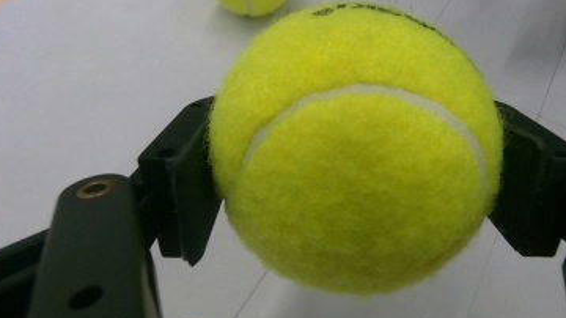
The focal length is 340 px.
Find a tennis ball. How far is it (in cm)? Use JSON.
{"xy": [356, 133], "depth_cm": 6.5}
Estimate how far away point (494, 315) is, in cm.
15.8
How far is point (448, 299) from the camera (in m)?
0.161
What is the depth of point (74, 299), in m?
0.050
